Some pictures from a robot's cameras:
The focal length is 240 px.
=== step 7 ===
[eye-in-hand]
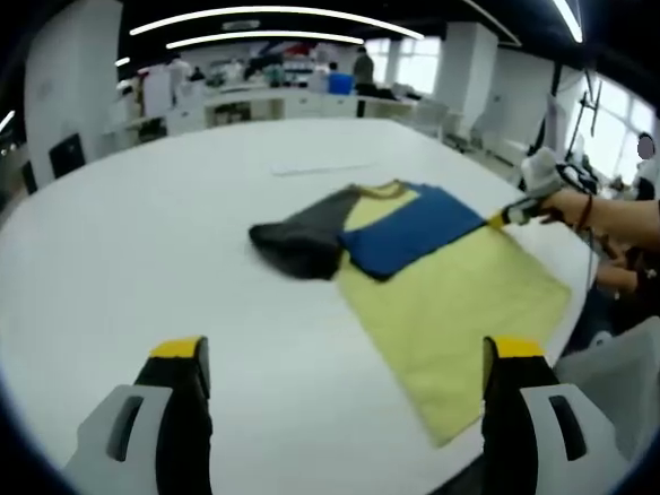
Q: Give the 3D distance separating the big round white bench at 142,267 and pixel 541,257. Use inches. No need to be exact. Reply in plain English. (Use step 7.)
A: Somewhere around 28 inches.
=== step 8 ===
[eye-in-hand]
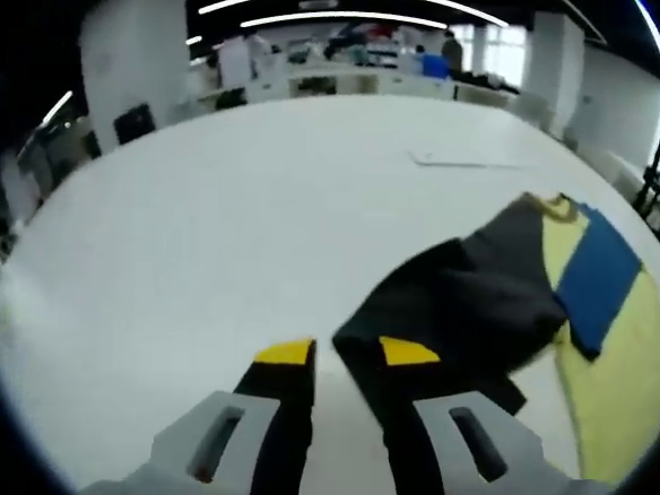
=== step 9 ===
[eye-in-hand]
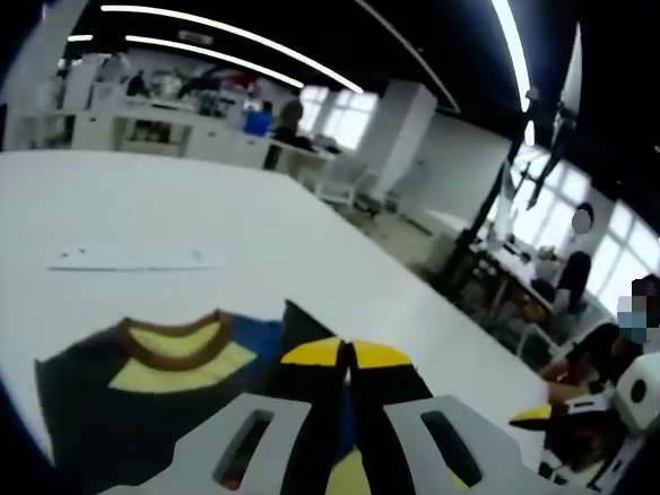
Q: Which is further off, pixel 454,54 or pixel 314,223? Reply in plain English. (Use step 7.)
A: Pixel 454,54, it's more distant.
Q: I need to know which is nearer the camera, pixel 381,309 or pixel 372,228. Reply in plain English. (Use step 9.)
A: Pixel 381,309.
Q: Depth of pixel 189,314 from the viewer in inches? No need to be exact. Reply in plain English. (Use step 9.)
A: 9 inches or so.
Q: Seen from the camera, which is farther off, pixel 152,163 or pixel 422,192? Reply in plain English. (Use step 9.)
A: Farther: pixel 422,192
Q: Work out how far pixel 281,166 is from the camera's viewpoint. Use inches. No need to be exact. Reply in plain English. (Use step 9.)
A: About 137 inches.
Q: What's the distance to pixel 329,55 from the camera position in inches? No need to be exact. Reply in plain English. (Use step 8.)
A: I'd estimate 171 inches.
